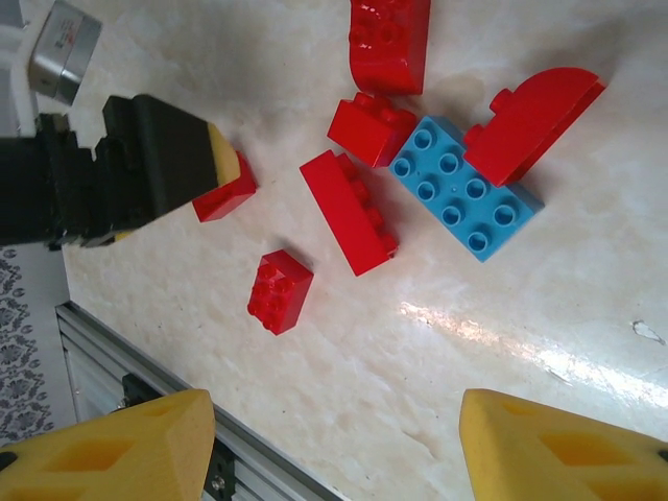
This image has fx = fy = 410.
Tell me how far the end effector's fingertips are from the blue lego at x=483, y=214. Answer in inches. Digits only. 4.6
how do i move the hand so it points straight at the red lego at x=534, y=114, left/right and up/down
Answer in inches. 2.8 right; 2.1 up
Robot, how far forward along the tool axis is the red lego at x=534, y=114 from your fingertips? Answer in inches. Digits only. 3.3
